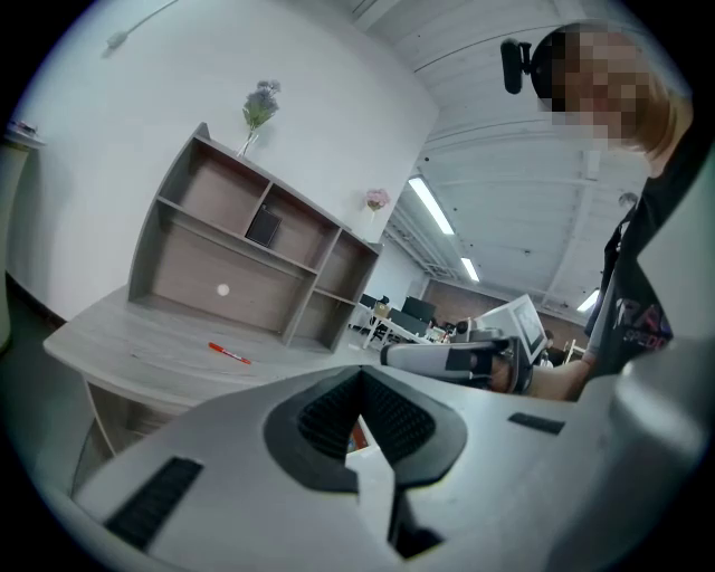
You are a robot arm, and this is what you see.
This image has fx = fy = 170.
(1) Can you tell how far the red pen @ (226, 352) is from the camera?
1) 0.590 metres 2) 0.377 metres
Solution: 2
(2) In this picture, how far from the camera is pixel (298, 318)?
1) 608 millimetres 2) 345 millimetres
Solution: 1
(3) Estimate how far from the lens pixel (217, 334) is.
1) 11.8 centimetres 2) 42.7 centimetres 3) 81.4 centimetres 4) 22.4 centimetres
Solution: 2
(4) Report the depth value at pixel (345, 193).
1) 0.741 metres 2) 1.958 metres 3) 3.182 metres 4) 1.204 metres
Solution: 1
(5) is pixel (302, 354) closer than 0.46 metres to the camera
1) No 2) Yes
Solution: 1
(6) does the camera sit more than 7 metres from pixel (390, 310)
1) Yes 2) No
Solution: 2
